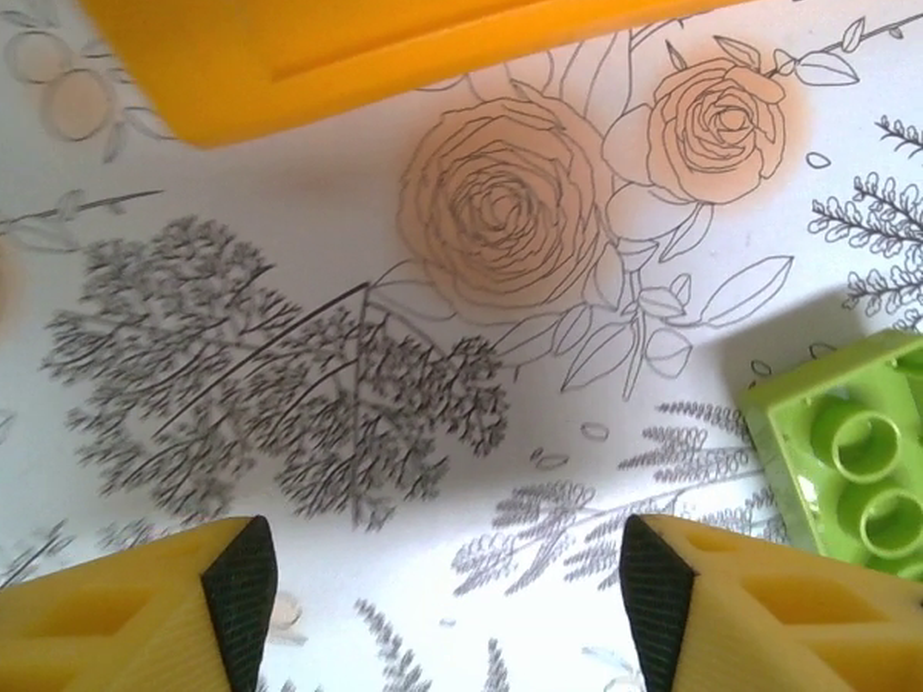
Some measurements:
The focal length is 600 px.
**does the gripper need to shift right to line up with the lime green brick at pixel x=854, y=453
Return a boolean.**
True

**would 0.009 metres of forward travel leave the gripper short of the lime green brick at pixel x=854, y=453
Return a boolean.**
True

